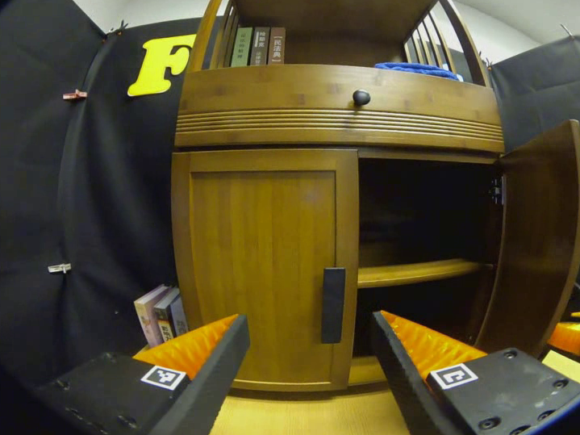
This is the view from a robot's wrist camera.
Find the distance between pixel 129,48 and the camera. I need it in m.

around 0.686 meters

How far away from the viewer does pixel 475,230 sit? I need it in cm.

around 41.5 centimeters

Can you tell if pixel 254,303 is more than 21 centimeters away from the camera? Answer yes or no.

yes

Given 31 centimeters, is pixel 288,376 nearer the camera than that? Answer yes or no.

no

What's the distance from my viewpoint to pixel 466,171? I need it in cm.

around 43.8 centimeters

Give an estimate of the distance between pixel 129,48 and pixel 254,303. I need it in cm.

around 115.1 centimeters

